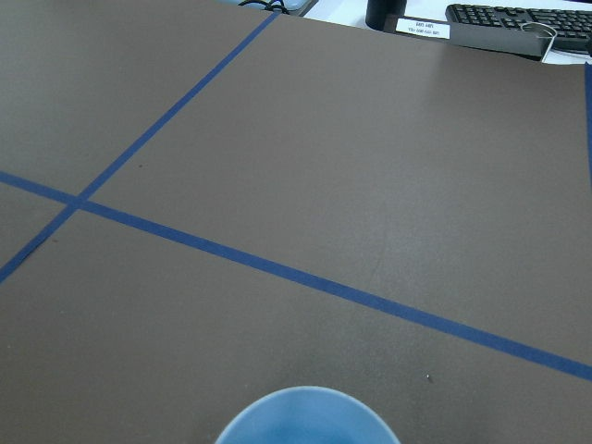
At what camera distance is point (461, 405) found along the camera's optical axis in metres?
0.246

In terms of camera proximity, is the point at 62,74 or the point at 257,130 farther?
the point at 62,74

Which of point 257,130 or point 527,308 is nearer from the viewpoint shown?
point 527,308

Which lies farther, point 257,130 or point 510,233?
point 257,130

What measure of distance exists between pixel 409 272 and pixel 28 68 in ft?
1.559

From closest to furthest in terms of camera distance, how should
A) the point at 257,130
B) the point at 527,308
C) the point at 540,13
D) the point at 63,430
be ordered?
1. the point at 63,430
2. the point at 527,308
3. the point at 257,130
4. the point at 540,13

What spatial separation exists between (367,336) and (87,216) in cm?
23.3

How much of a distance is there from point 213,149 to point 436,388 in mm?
270

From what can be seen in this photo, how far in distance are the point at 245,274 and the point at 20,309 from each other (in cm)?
15.0

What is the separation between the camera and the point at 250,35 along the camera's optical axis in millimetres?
545

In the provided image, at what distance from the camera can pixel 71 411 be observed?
24.1 cm

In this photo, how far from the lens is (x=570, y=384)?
0.255 m

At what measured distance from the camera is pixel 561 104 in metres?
0.452

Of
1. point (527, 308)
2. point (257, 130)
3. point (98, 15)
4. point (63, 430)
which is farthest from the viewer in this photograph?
point (98, 15)

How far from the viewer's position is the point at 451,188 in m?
0.365

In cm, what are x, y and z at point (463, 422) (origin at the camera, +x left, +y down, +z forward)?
(-9.5, 11.4, 24.0)

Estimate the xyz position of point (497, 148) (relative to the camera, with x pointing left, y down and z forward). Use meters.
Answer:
(-0.189, -0.068, 0.401)

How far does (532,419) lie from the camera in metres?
0.242

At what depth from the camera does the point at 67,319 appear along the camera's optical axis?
27.8 centimetres

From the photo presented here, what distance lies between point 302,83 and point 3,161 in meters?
0.300

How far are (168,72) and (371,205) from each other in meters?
0.291

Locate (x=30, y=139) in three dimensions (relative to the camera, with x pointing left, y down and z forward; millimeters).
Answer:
(249, -76, 400)

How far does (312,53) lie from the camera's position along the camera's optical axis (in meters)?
0.516
